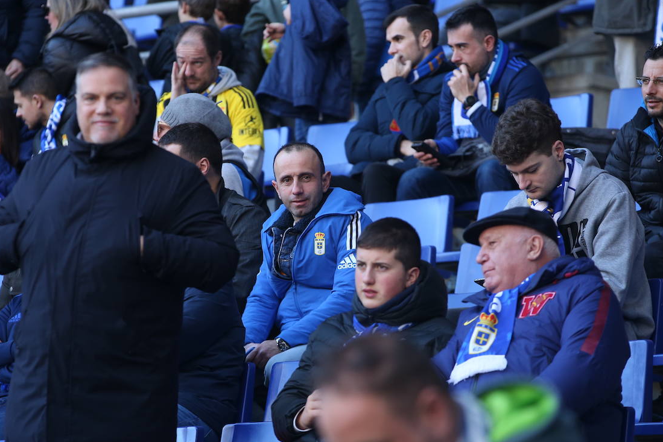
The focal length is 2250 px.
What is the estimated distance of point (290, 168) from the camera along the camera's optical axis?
8764mm

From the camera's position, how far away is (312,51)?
42.0 feet

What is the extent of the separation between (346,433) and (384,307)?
3840 millimetres

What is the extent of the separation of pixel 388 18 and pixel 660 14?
1411 millimetres

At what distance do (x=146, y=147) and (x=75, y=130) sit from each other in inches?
9.4

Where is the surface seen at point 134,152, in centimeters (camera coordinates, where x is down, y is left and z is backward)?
(-17, 48, -551)

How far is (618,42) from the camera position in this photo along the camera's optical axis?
12.3 meters

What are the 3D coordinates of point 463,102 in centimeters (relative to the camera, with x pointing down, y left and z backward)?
(-54, -60, -1027)

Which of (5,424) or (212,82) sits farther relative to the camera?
(212,82)

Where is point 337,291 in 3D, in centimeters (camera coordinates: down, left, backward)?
(26, -2, -832)

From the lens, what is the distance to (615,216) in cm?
746

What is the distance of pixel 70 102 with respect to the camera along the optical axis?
39.0ft

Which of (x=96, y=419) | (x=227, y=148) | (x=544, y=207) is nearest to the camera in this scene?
(x=96, y=419)

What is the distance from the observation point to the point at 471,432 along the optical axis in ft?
9.71

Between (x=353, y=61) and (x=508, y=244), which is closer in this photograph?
(x=508, y=244)

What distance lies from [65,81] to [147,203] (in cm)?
719

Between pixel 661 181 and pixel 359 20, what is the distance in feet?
15.1

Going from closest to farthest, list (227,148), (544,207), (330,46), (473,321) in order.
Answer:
(473,321) < (544,207) < (227,148) < (330,46)

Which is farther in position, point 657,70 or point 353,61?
point 353,61

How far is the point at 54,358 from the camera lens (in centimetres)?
530

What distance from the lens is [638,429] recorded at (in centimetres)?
659

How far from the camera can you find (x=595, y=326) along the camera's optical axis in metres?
5.77

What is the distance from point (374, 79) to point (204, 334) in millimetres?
6519
